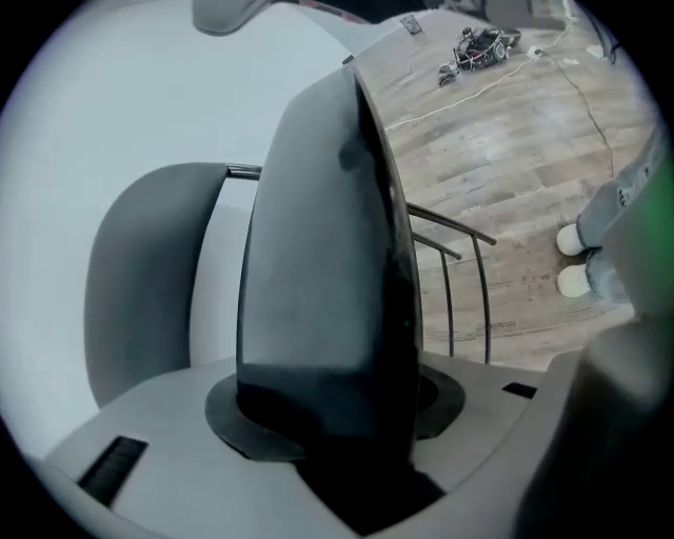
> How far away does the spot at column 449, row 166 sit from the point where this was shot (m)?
0.597 meters.
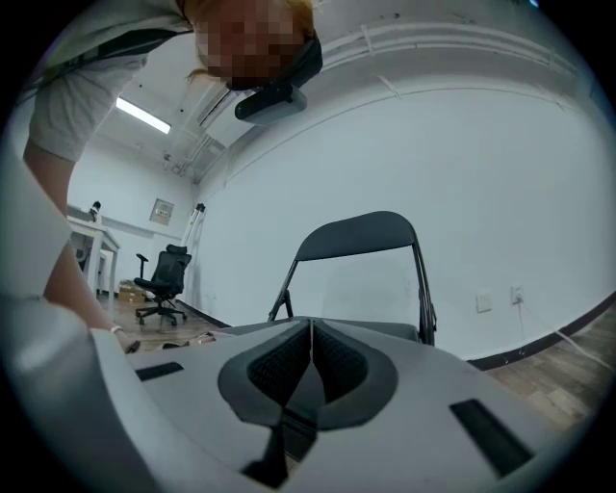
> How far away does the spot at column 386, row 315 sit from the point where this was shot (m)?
0.621 meters.
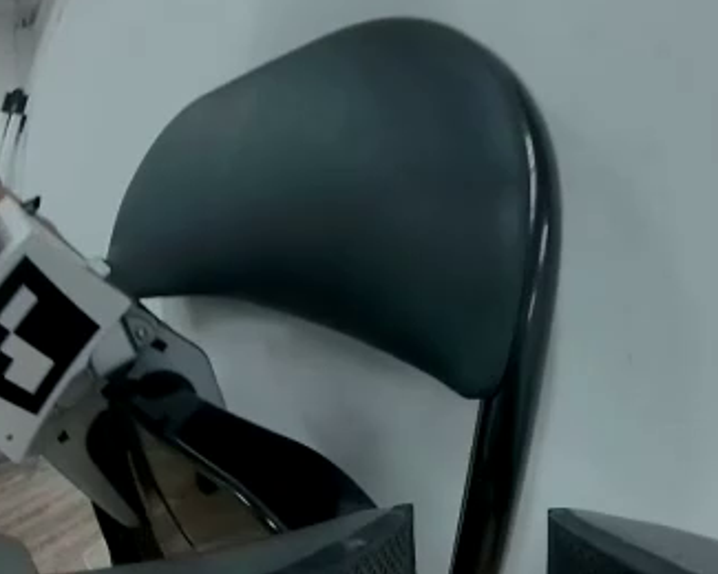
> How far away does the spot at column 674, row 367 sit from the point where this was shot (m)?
0.121 meters.
